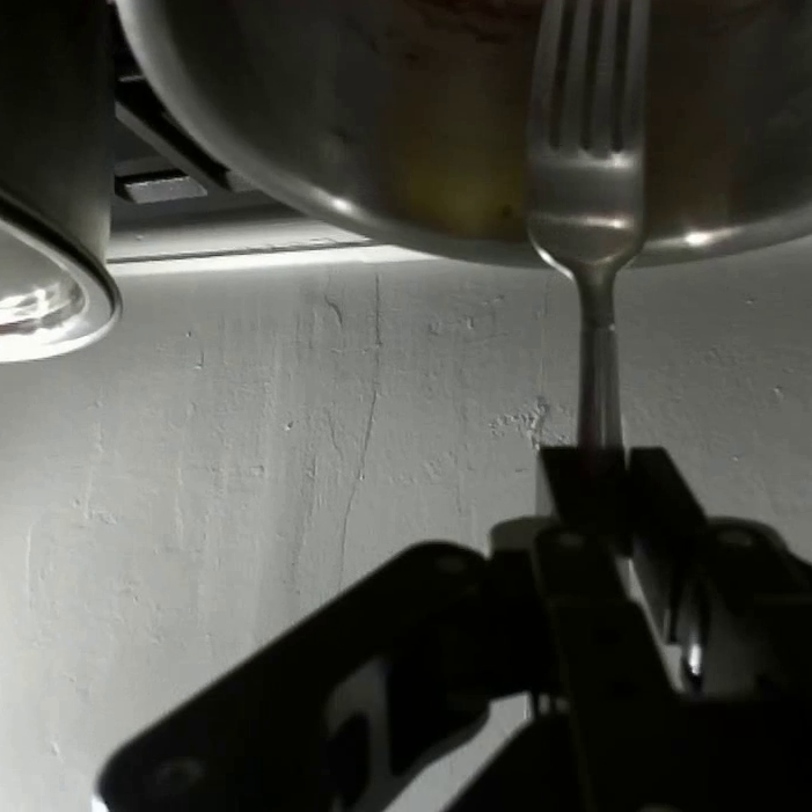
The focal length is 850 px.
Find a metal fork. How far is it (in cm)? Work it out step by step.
Location: (584, 132)
Opposite edges: (527, 212), (644, 214)
Size in the image = √((644 − 527)² + (214 − 212)²) = 117 px
Real size ≈ 2.5 cm
Depth = focal length × real size / size in the image = 850 × 2.5 / 117 = 18.2 cm
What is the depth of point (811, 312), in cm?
39.1
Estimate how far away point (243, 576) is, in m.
0.444
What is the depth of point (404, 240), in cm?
21.3
